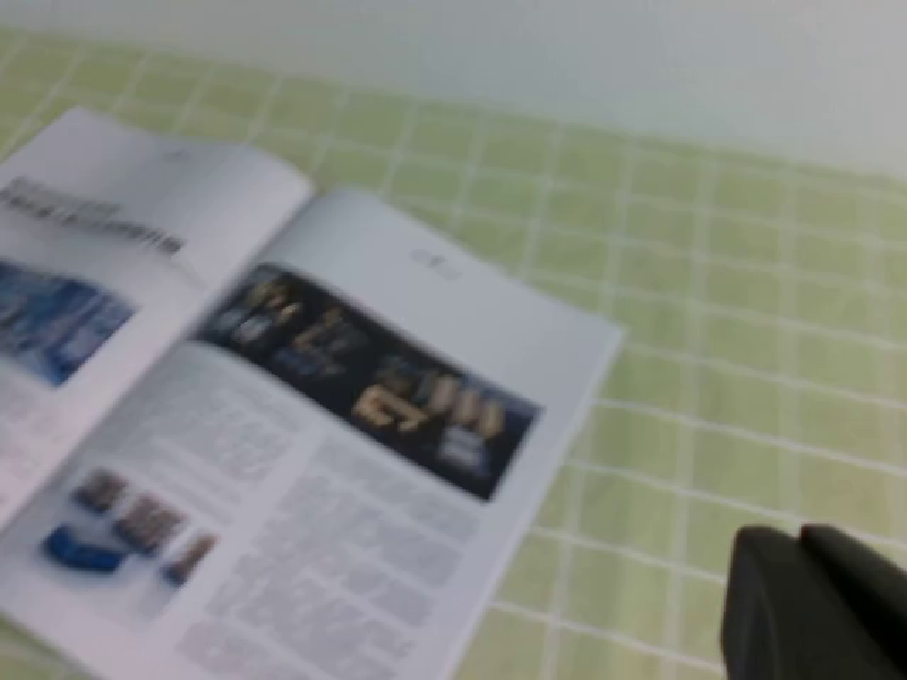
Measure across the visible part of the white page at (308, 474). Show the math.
Real size ≈ 20.8 cm
Edges: (141, 386), (498, 575)
Apparent size = √((498 − 141)² + (575 − 386)²) = 404 px
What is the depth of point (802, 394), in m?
0.447
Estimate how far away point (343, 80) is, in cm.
60.2
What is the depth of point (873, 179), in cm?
54.8
